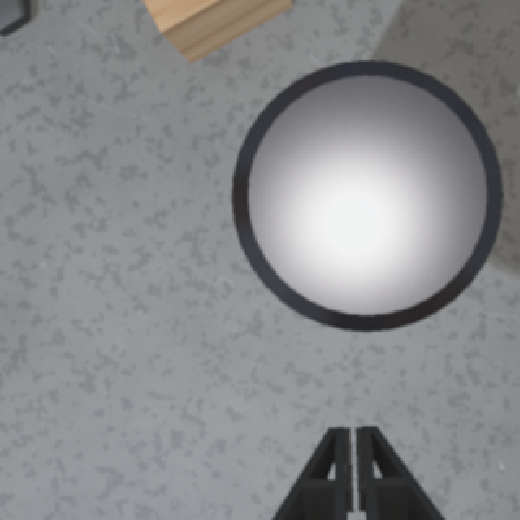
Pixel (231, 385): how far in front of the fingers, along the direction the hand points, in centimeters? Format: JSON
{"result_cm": 9.2}

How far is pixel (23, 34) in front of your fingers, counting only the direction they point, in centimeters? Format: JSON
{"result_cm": 15.4}

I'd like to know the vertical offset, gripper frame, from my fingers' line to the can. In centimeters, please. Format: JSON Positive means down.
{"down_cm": -6.2}

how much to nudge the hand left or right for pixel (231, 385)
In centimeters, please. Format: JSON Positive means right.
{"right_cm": -4.5}

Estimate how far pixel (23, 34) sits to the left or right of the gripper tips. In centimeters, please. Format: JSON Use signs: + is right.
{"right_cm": -12.9}

